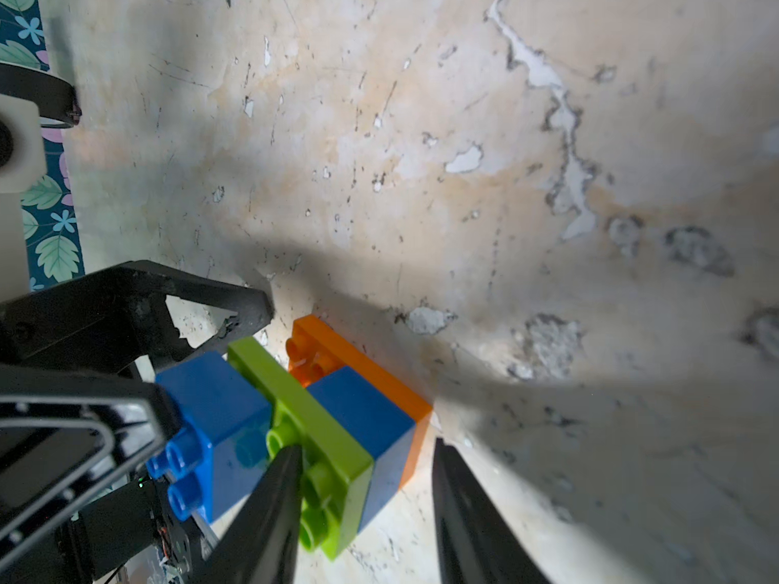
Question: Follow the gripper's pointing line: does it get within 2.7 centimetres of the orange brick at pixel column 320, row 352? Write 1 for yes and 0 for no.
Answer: 1

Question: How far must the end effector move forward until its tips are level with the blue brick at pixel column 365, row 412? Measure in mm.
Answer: Still 11 millimetres.

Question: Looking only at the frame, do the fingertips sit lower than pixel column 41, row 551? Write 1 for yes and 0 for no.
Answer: 0.

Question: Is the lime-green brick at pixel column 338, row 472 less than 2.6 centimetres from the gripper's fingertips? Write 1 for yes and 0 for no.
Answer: 1

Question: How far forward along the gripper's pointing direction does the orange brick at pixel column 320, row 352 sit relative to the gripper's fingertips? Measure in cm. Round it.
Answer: 4 centimetres more.

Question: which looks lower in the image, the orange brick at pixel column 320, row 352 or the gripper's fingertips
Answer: The gripper's fingertips are lower in the image.

